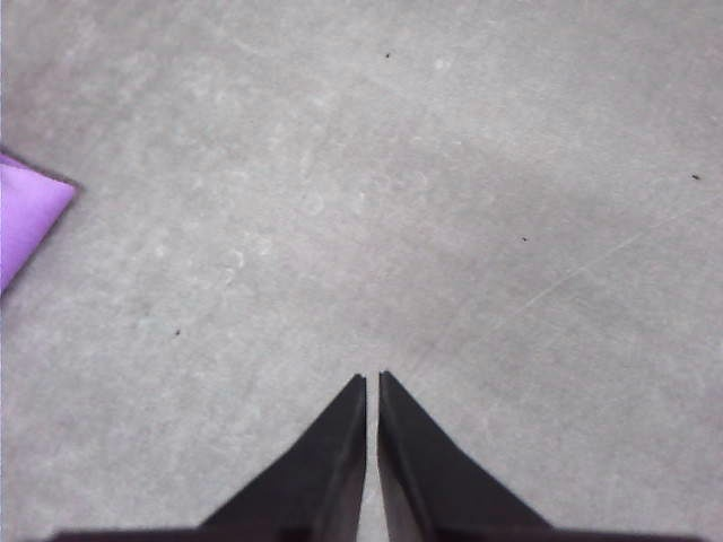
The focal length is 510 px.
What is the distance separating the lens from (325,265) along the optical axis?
1.071ft

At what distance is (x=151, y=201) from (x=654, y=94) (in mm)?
352

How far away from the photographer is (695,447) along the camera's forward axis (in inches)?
11.43

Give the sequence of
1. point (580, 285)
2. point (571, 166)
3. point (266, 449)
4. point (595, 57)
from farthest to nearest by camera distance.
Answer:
point (595, 57) > point (571, 166) > point (580, 285) > point (266, 449)

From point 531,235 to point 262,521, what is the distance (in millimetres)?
292

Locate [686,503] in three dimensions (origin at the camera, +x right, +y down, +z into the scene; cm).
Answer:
(17.4, 12.9, 28.2)

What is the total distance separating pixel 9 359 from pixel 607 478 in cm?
35.9

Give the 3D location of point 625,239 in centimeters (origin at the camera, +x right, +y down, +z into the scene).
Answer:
(16.2, -1.9, 32.7)

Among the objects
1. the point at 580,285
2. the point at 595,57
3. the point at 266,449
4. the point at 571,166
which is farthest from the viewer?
the point at 595,57

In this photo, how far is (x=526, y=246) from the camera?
0.327 metres

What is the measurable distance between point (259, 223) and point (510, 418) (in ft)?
0.647

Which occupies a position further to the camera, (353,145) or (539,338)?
(353,145)

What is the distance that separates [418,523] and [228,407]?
9.96 inches

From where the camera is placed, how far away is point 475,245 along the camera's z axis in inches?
12.93

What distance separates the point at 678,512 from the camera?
281mm

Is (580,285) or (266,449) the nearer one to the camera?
(266,449)

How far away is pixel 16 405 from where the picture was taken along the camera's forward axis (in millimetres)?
306

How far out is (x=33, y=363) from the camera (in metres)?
0.312

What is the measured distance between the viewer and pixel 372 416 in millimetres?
110

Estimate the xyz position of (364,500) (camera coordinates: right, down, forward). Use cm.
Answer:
(-0.4, 12.9, 28.7)

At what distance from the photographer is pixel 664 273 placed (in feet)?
1.049

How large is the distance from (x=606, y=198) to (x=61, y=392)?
360 mm
